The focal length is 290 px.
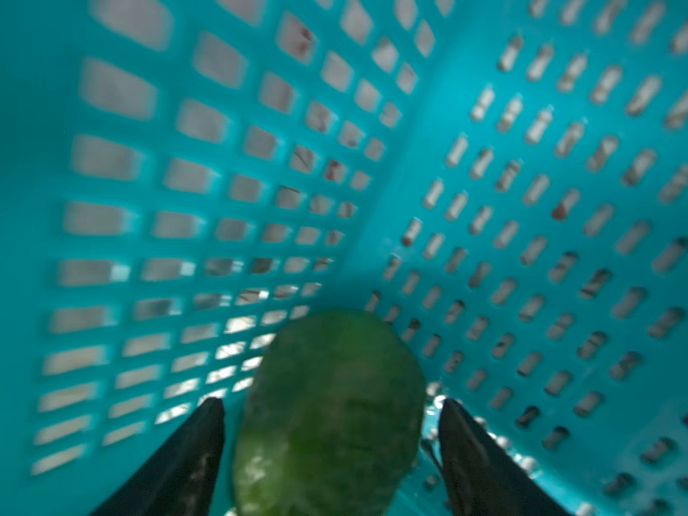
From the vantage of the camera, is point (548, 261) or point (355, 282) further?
point (355, 282)

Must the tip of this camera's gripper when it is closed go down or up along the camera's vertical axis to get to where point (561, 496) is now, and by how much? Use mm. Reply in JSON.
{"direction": "down", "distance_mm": 26}

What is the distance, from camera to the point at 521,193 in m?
0.094

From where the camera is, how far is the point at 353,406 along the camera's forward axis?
0.084 m

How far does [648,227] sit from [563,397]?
0.176 feet

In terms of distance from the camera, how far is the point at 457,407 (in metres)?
0.087

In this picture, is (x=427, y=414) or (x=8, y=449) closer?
(x=8, y=449)

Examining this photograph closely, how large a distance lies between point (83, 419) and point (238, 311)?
0.149 ft

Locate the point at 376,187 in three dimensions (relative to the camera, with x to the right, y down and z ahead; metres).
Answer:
(0.012, -0.024, 0.105)

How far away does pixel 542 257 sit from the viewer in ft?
0.309

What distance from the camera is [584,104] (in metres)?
0.085

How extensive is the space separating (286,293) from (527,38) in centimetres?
10.7

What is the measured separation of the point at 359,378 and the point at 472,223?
61mm

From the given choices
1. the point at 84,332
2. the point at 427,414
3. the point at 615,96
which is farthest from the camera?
the point at 427,414

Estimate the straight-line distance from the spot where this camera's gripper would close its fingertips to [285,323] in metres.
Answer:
0.034

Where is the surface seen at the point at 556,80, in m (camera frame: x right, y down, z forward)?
(0.062, -0.049, 0.086)

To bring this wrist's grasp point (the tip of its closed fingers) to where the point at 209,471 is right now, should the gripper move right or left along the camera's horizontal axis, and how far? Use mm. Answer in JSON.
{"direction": "left", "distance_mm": 32}

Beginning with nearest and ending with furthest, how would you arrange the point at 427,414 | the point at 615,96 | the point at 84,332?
the point at 84,332, the point at 615,96, the point at 427,414

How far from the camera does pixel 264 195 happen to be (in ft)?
0.245

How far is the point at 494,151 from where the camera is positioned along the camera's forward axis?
95 mm

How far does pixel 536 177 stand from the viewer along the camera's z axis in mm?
92

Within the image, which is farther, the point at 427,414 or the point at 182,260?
the point at 427,414

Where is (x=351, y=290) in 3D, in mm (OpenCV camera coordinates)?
(3, 13, 122)

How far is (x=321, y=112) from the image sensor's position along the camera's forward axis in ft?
0.239

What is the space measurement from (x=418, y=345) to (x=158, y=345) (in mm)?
89

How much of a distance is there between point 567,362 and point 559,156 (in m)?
0.060

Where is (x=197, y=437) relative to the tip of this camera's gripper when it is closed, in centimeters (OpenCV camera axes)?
(-3.3, -0.5, -2.2)
